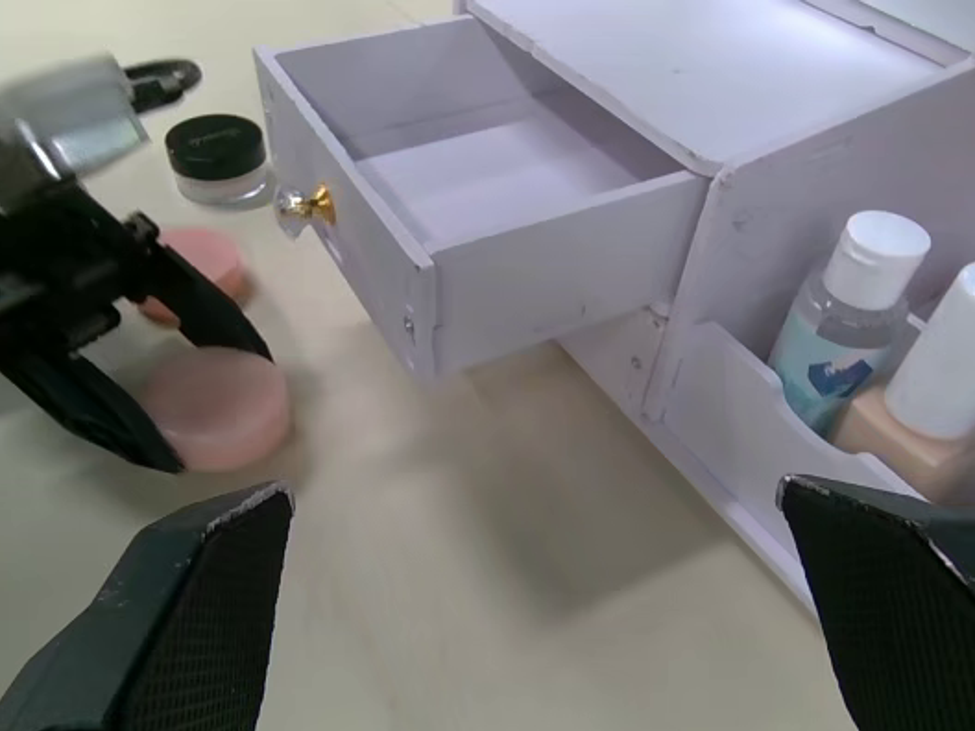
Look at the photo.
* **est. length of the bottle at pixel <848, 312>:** 2.5 inches
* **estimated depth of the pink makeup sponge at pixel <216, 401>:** 10.9 inches
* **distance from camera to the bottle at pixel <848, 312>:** 8.1 inches
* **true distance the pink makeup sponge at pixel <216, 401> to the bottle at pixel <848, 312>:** 8.6 inches
